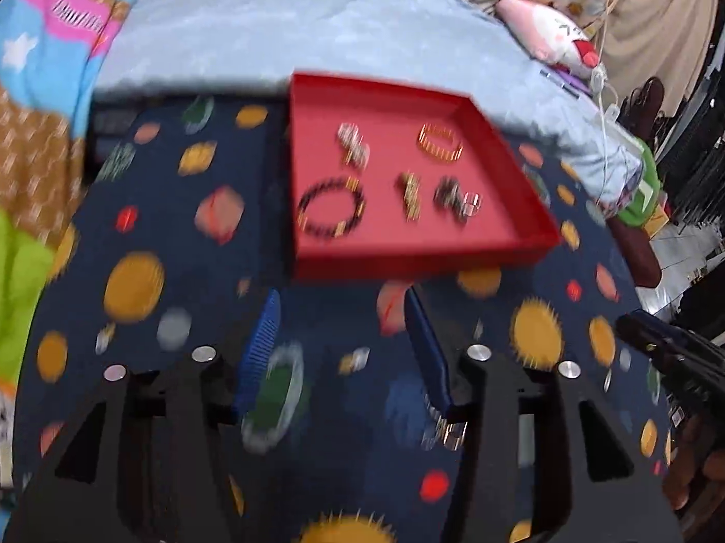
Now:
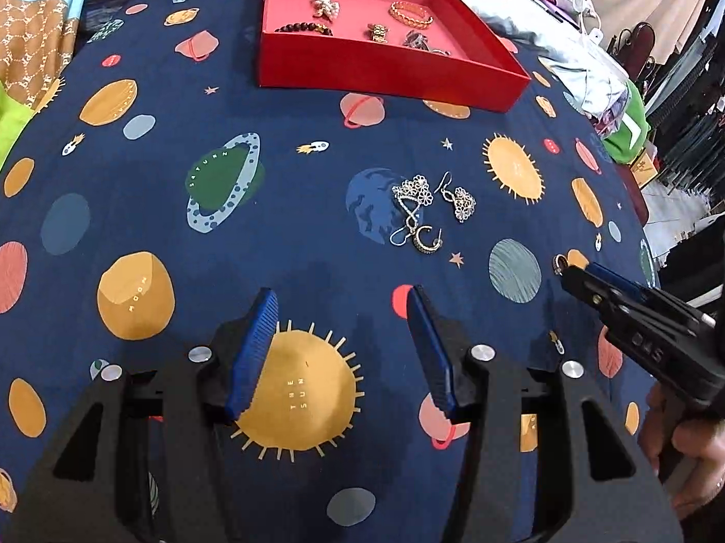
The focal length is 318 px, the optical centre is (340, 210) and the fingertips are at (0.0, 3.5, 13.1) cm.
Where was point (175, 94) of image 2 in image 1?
[206, 285]
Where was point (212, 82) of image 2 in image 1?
[242, 272]
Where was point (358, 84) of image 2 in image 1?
[393, 276]
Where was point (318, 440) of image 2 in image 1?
out of view
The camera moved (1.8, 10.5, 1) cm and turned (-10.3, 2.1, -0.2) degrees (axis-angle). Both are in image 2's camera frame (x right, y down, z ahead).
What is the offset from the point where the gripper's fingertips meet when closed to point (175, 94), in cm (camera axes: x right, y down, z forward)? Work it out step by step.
In image 1: (206, 285)
Lens distortion: too large to triangulate
Estimated depth ~ 20.5 cm
Right of the camera ~ -12.4 cm
Down from the camera ~ -8.7 cm
From the fingertips = (right, down, depth) - fingertips = (-12.4, -8.7, 20.5) - (0.0, 3.5, 13.1) = (-12.4, -12.2, 7.4) cm
Between the fingers? no
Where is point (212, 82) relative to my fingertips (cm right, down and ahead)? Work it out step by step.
In image 1: (242, 272)
Lens distortion: too large to triangulate
Estimated depth ~ 21.8 cm
Right of the camera ~ -10.0 cm
Down from the camera ~ -9.9 cm
From the fingertips = (right, down, depth) - fingertips = (-10.0, -9.9, 21.8) - (0.0, 3.5, 13.1) = (-10.0, -13.4, 8.7) cm
Between the fingers? no
